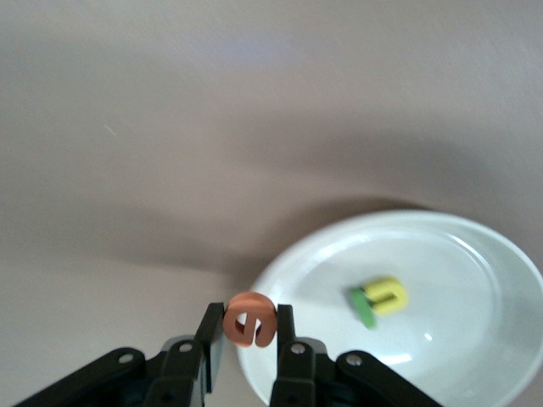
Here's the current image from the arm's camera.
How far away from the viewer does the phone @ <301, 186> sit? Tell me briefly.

I can't spot any phone.

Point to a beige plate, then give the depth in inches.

<475, 254>, 7.9 in

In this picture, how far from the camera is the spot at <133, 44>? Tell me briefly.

I'd estimate 6.7 in.

